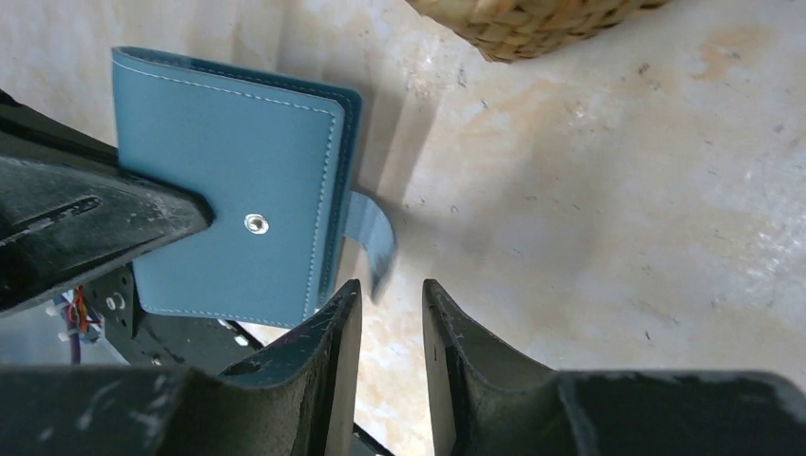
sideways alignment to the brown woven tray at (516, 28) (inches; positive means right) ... 1.1
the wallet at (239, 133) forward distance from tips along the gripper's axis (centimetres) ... 3.2
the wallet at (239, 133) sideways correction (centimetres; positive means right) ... -5.0
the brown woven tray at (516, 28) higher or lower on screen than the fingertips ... higher
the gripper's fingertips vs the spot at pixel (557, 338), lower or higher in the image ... higher
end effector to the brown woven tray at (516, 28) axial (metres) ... 0.007
